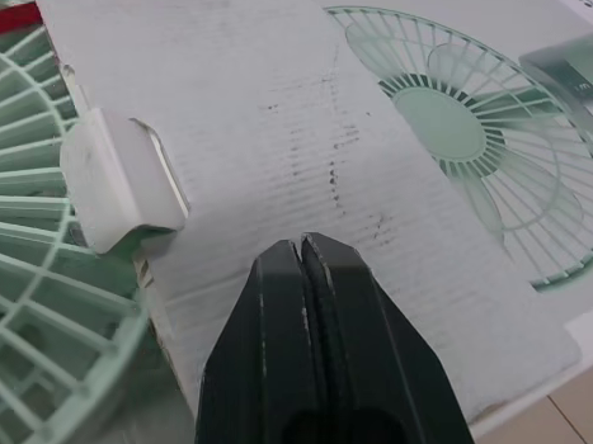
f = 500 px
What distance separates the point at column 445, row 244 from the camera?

Somewhere near 4.7 in.

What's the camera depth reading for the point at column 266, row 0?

Estimated at 5.9 in.

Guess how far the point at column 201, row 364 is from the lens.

About 3.5 in from the camera.

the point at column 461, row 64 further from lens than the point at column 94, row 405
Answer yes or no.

yes

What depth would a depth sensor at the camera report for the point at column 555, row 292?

Looks like 4.8 in.

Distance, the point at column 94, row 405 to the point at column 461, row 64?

Around 6.0 in.

